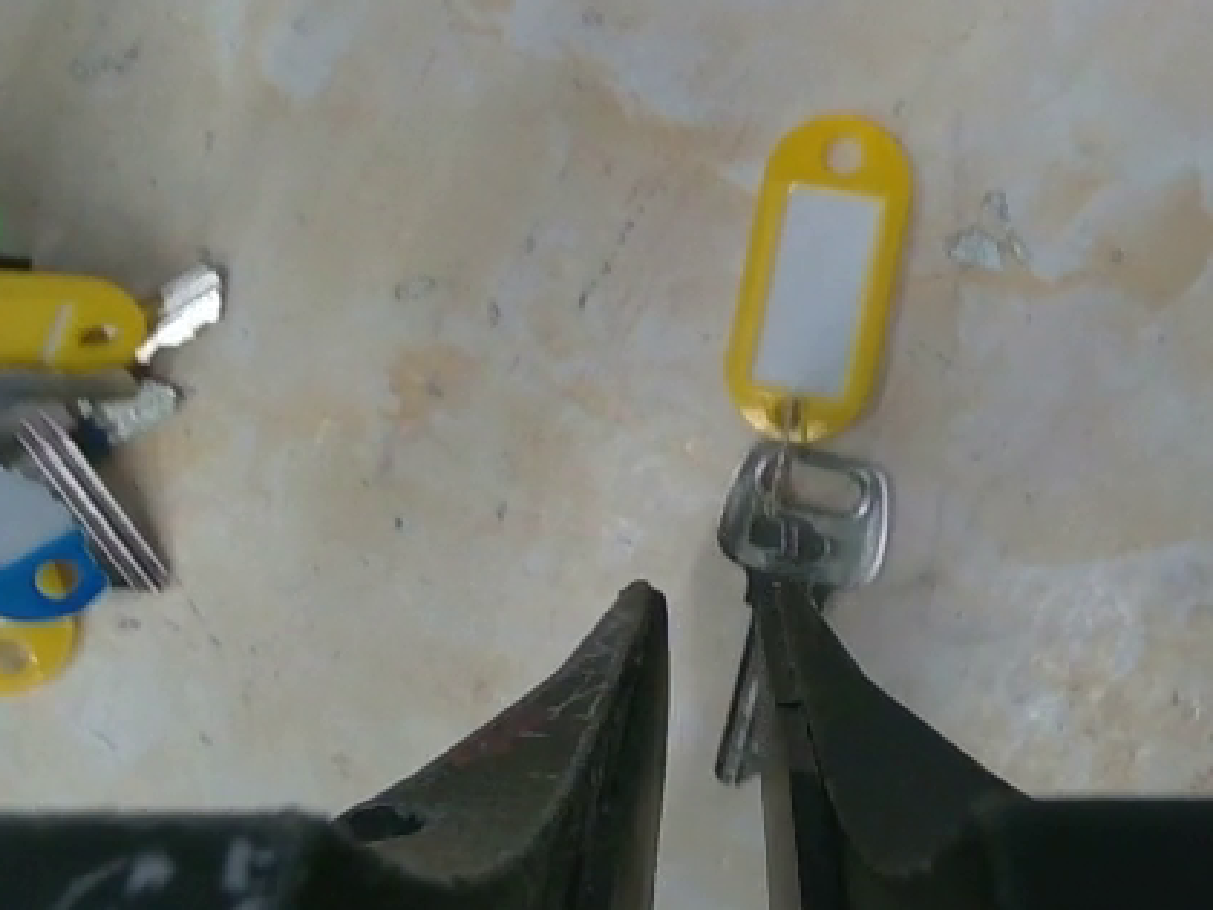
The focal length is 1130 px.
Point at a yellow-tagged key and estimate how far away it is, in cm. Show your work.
Location: (813, 312)
Endpoints: (788, 435), (852, 116)
Apparent size = √((852 - 788)² + (435 - 116)²) = 325 px
Real size ≈ 4.8 cm
Depth = focal length × real size / apparent size = 1130 × 4.8 / 325 = 16.7 cm
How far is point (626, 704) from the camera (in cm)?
10.2
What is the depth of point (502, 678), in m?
0.175
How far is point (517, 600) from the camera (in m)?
0.175
